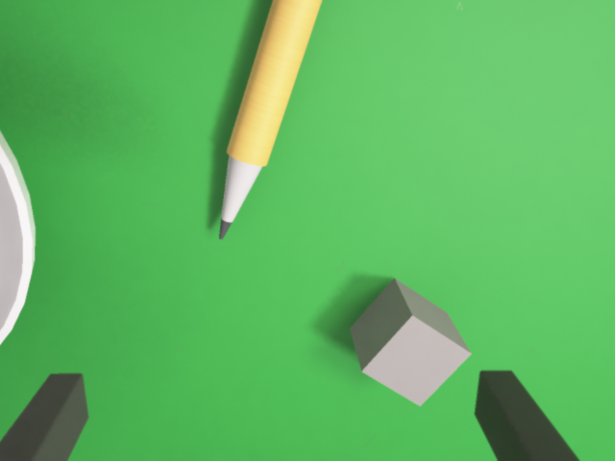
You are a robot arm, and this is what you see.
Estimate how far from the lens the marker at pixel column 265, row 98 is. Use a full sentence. The range from the camera to the marker at pixel column 265, row 98 is 21.1 cm.
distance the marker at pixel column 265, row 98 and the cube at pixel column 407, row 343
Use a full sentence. The distance of the marker at pixel column 265, row 98 from the cube at pixel column 407, row 343 is about 11.4 cm.
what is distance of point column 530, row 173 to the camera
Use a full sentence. The estimated depth of point column 530, row 173 from the camera is 25.0 cm.
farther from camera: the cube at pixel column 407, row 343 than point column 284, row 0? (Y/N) Y
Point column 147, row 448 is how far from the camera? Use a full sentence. Along the camera's viewing axis, point column 147, row 448 is 29.1 cm out.
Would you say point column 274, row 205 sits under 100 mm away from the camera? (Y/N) N
